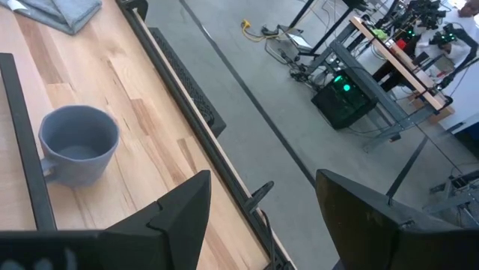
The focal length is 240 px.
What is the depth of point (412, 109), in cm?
262.3
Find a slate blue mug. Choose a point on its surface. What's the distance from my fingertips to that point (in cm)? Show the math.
Where the fingertips would meet: pixel (263, 177), depth ~ 10.9 cm
Slate blue mug: pixel (78, 133), depth ~ 35.6 cm
Forward = object depth - fingertip depth = 35.6 - 10.9 = 24.7 cm
Right of the fingertips ~ -24.9 cm
Down from the fingertips ~ -2.2 cm
Total distance = sqrt(forward**2 + right**2 + down**2) = sqrt(24.7**2 + (-24.9)**2 + (-2.2)**2) = 35.1 cm
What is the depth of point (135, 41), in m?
0.598
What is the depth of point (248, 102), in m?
2.132
